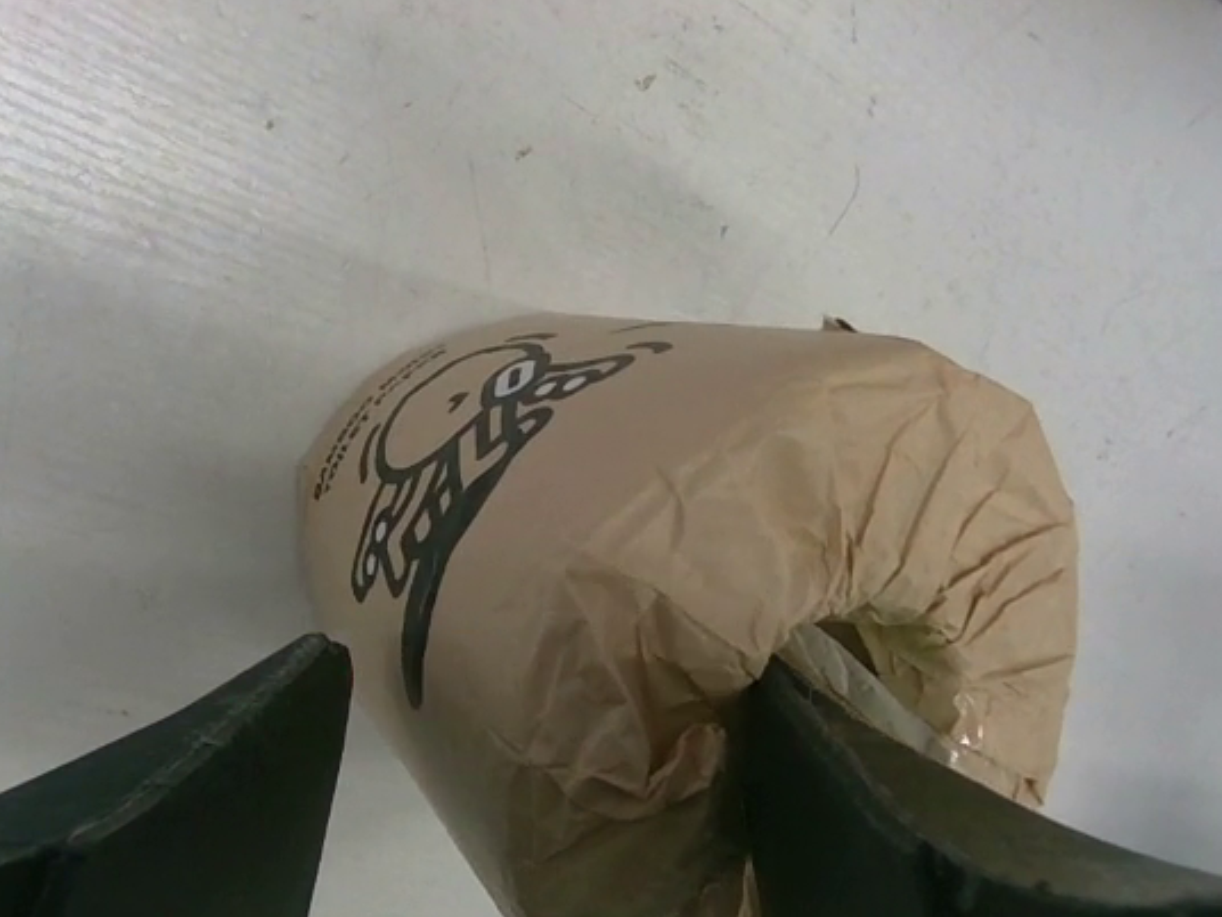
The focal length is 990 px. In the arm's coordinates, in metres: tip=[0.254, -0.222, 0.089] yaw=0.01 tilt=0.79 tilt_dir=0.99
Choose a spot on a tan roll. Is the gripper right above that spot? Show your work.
Tan roll: pixel (703, 607)
Where the gripper would land: (534, 662)
Offset right in the picture ~ 0.002 m
Offset up in the picture ~ 0.019 m
Picture right, in the arm's axes = (cos(yaw), sin(yaw)) = (cos(0.01), sin(0.01)) = (1.000, 0.010)
Picture up, in the arm's axes = (-sin(yaw), cos(yaw)) = (-0.010, 1.000)
Move = offset right * picture right + offset up * picture up = 0.002 * (1.000, 0.010) + 0.019 * (-0.010, 1.000) = (0.002, 0.019) m
Target = tip + move = (0.254, -0.222) + (0.002, 0.019) = (0.256, -0.203) m
Distance to move = sqrt(0.002**2 + 0.019**2) = 0.019 m
Lined up (within 0.02 m)? 0.019 < 0.02, so yes
